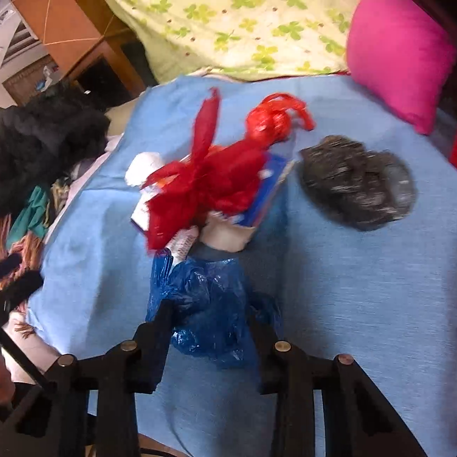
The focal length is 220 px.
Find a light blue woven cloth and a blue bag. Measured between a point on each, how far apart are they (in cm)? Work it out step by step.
Light blue woven cloth: at (354, 303), depth ≈ 12.4 cm
Blue bag: at (213, 297), depth ≈ 12.0 cm
Difference in the image plane ≈ 10.4 cm
Depth difference = 12.4 - 12.0 = 0.4 cm
Distance = sqrt(difference in the image plane^2 + depth difference^2) = sqrt(10.4^2 + 0.4^2) = 10.4 cm
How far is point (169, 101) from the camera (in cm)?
52.2
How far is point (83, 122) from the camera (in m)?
0.569
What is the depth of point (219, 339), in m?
0.112
